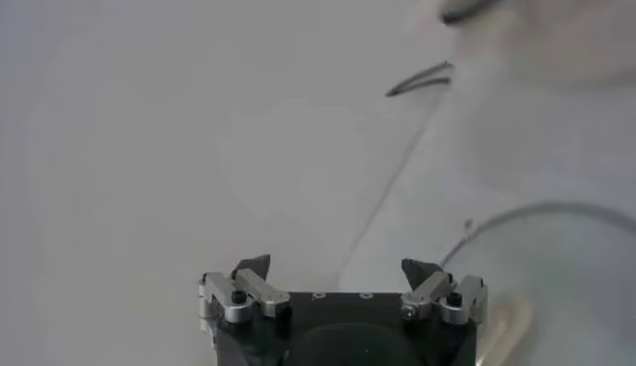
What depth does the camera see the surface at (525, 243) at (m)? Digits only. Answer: 0.307
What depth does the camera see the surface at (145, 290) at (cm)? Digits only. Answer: 64.5
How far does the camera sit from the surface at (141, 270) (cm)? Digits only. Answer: 63.6
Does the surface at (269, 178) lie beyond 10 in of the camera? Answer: Yes
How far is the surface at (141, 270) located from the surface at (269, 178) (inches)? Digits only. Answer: 12.2
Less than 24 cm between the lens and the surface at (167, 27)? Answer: No
